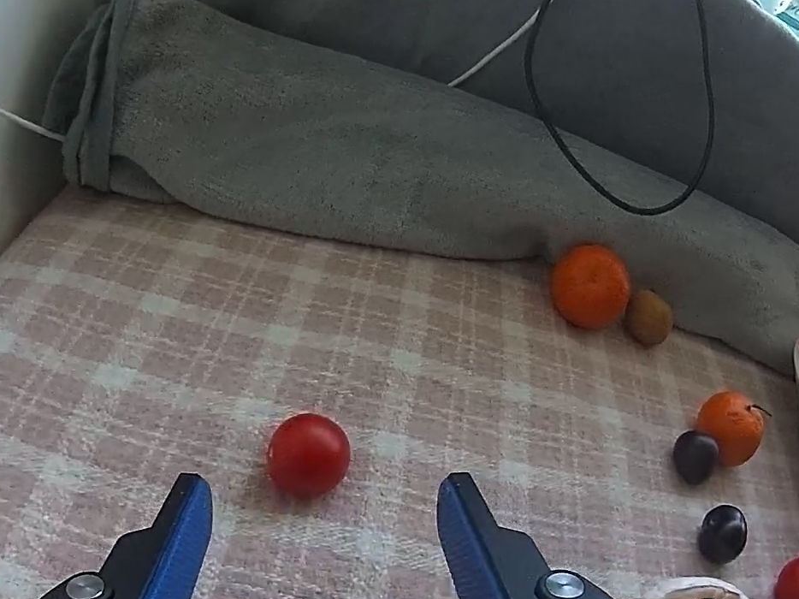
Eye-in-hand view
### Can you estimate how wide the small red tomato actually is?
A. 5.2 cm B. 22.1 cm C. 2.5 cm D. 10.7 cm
C

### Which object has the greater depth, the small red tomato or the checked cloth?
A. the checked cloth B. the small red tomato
A

